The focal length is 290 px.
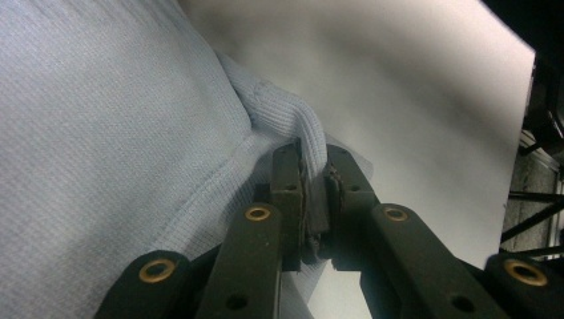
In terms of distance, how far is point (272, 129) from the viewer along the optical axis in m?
0.12

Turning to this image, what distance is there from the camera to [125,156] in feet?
0.30

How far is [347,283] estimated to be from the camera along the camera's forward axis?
0.12m

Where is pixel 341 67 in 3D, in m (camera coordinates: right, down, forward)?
(0.031, -0.049, 0.154)

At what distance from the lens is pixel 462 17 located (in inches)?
7.64

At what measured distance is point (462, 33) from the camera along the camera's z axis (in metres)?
0.19

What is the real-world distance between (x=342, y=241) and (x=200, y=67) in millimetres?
83

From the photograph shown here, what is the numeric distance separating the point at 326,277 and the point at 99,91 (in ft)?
0.35

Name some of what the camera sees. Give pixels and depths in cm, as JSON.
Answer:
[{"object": "garment", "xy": [120, 133], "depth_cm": 9.1}]

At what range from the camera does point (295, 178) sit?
0.281 ft

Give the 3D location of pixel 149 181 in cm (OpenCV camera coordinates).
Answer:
(-4.3, 0.7, 9.4)

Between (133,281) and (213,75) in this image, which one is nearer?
(133,281)

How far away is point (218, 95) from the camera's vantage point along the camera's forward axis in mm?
114

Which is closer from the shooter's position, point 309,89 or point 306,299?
point 306,299

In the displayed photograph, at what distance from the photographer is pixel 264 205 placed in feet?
0.25

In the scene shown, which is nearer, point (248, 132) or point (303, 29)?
point (248, 132)

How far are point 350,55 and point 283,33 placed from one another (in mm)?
38

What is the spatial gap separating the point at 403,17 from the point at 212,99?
13.9 cm
